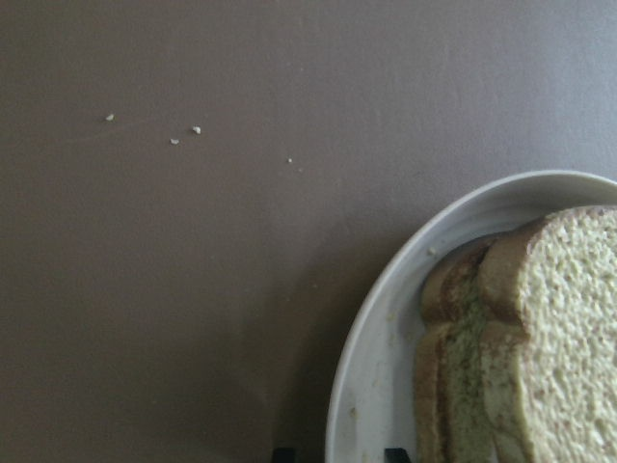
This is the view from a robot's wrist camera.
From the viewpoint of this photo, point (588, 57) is 22.1 centimeters away.
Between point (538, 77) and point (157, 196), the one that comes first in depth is point (157, 196).
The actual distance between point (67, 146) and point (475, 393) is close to 16.0 centimeters.
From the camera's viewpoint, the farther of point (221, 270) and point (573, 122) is point (573, 122).
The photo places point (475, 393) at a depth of 15.3 centimeters.
